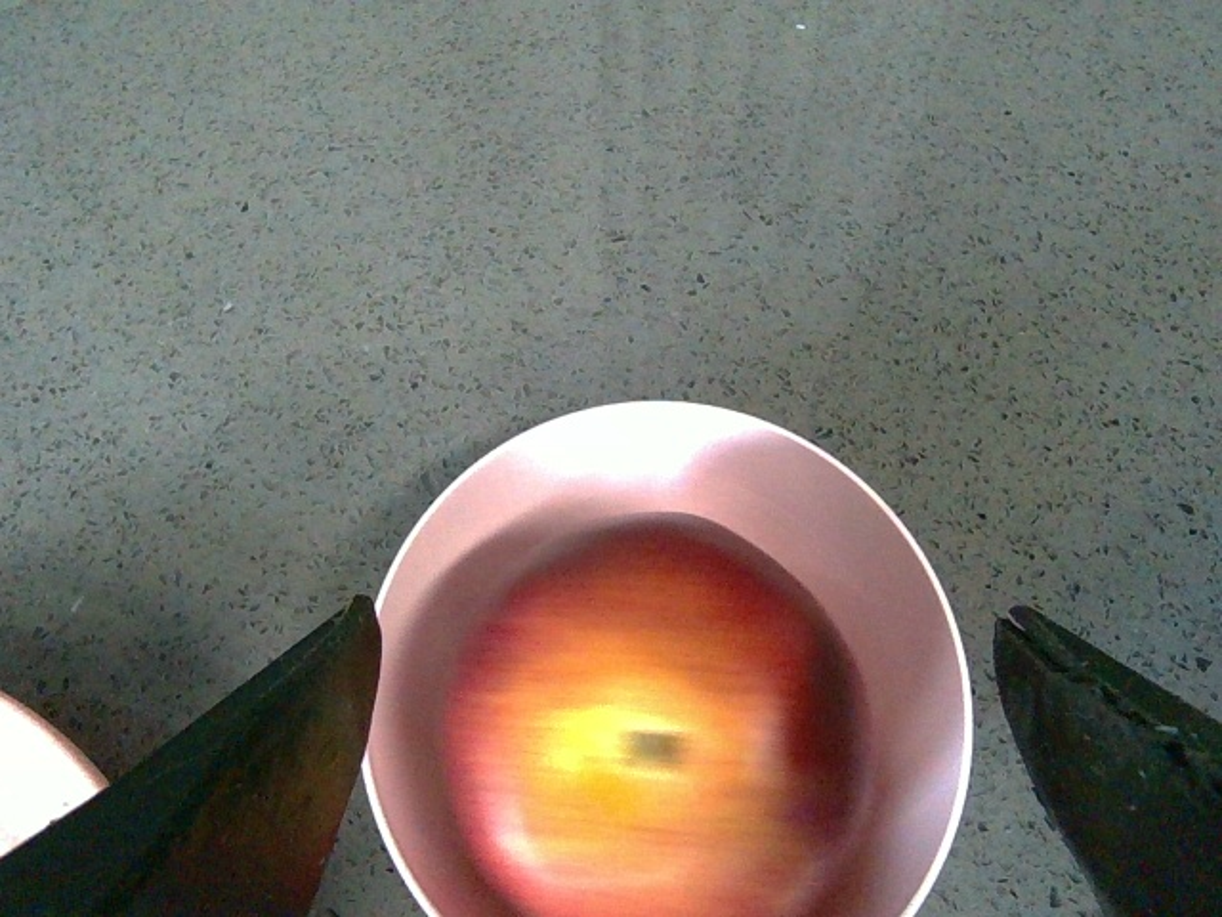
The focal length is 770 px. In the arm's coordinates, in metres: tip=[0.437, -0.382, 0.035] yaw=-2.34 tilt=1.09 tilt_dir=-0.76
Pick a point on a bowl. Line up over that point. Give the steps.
Bowl: at (879, 554)
Where the gripper would land: (640, 771)
Error right in the image ~ 0.047 m
Error up in the image ~ 0.035 m
Image right, in the arm's axes = (cos(yaw), sin(yaw)) = (cos(-2.34), sin(-2.34)) = (-0.696, -0.718)
Image up, in the arm's axes = (-sin(yaw), cos(yaw)) = (0.718, -0.696)
Move = error right * image right + error up * image up = 0.047 * (-0.696, -0.718) + 0.035 * (0.718, -0.696) = (-0.008, -0.058) m
Target = tip + move = (0.437, -0.382) + (-0.008, -0.058) = (0.429, -0.440) m
Distance to move = sqrt((-0.008)**2 + (-0.058)**2) = 0.059 m
Lined up before the move (within 0.02 m)? 0.059 >= 0.02, so no
